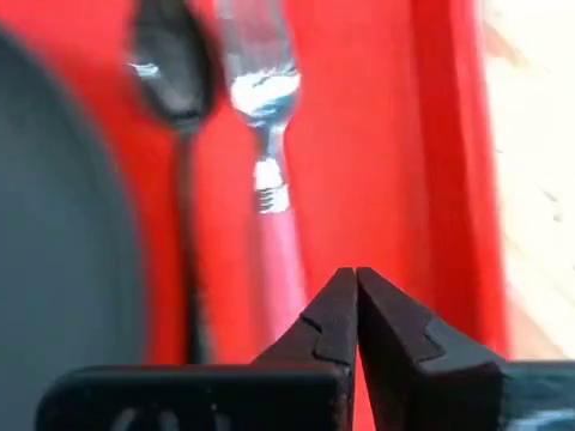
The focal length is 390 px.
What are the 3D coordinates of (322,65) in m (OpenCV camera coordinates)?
(0.015, -0.062, 0.160)

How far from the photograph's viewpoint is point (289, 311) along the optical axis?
0.517 ft

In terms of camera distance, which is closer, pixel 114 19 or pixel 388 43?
pixel 388 43

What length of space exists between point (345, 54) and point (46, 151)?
5.50 inches

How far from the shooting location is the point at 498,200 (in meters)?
0.14

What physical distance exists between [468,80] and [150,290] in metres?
0.16

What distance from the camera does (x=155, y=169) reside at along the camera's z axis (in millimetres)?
179

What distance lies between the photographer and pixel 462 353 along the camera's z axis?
2.29 inches

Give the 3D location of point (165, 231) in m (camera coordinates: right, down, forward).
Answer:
(-0.053, 0.007, 0.177)

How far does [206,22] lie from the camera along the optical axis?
17.0cm

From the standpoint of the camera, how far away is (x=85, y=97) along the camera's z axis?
7.45 inches

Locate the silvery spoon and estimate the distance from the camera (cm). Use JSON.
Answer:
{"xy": [176, 83], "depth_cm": 16.2}

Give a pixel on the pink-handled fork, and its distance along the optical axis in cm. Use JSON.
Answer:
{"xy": [272, 240], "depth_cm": 16.0}

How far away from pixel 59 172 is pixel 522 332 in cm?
20.7

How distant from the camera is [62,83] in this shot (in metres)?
0.19

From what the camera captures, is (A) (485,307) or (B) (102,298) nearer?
(A) (485,307)

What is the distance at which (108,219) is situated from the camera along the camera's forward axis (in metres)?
0.18

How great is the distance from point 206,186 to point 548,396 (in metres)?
0.15
